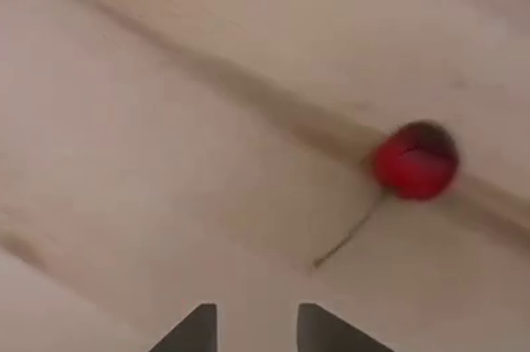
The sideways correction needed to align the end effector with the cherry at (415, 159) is 0.05 m right.
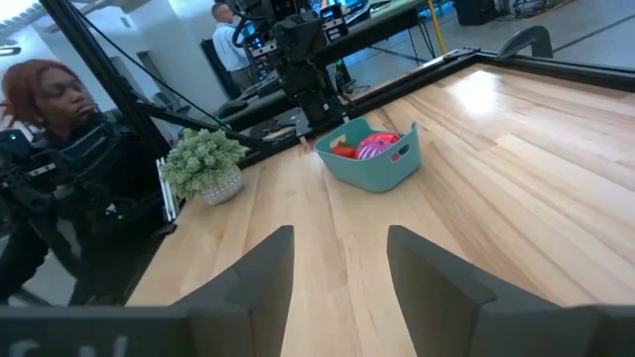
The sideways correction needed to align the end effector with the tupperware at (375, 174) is 0.07 m right.
